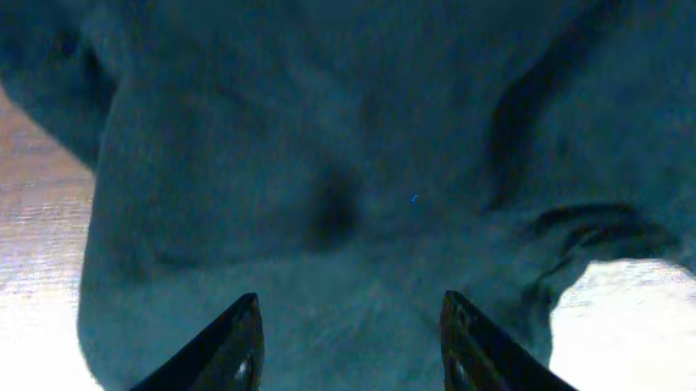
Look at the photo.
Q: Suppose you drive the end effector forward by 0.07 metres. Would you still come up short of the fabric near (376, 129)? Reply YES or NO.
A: NO
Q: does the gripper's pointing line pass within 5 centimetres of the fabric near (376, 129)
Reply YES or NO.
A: YES
